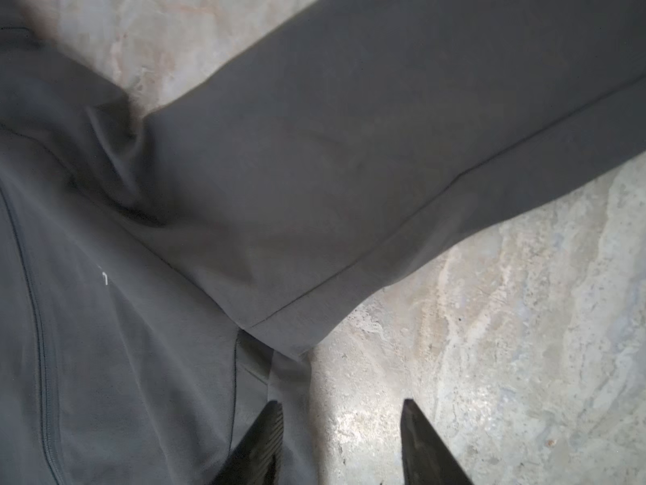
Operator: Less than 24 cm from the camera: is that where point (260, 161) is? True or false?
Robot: True.
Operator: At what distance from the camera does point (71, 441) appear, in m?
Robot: 0.220 m.
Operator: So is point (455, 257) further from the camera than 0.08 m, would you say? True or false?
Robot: True.
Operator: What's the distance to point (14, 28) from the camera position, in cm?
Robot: 22.3 cm.
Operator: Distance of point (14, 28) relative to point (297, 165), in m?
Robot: 0.244 m.
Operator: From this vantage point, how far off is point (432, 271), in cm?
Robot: 16.4 cm.
